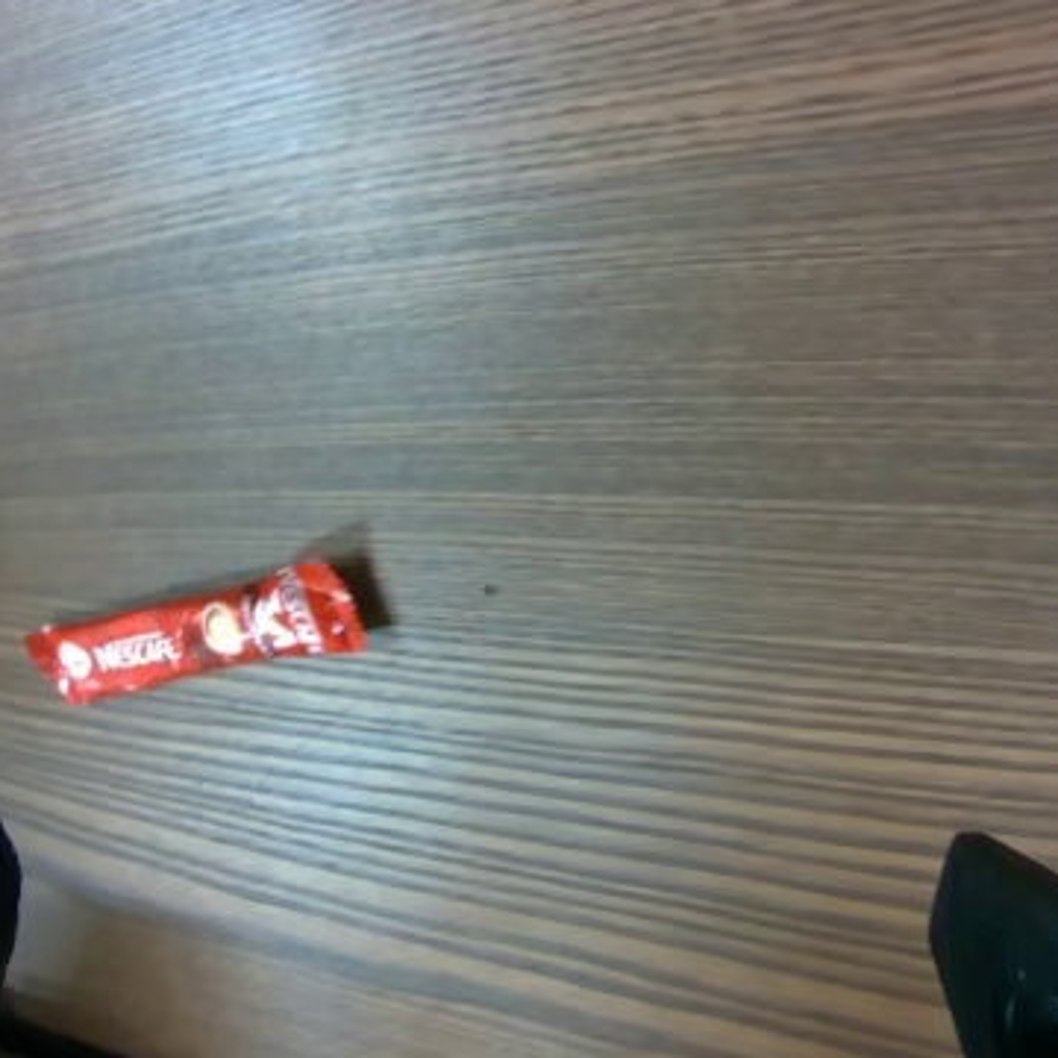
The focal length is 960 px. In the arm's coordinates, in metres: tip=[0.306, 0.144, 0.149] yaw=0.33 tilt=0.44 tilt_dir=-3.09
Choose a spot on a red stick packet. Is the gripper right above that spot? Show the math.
Red stick packet: pixel (286, 615)
Spot straight below the gripper: (746, 486)
Offset right in the picture ≈ -0.132 m
Offset up in the picture ≈ -0.055 m
Picture right, in the arm's axes = (cos(yaw), sin(yaw)) = (cos(0.33), sin(0.33)) = (0.946, 0.324)
Picture up, in the arm's axes = (-sin(yaw), cos(yaw)) = (-0.324, 0.946)
Move = offset right × picture right + offset up × picture up = -0.132 × (0.946, 0.324) + (-0.055) × (-0.324, 0.946) = (-0.107, -0.095) m
Target = tip + move = (0.306, 0.144) + (-0.107, -0.095) = (0.199, 0.049) m
Distance to move = √((-0.107)² + (-0.095)²) = 0.143 m
Lined up (within 0.02 m)? 0.143 ≥ 0.02, so no
